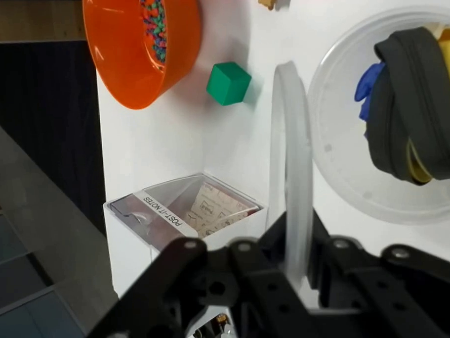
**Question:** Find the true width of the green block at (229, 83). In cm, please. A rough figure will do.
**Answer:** 4cm.

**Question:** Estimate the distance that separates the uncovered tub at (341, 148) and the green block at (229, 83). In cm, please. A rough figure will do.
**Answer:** 15cm.

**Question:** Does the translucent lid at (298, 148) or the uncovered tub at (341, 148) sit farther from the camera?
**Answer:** The uncovered tub.

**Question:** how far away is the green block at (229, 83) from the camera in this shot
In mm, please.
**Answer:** 346mm.

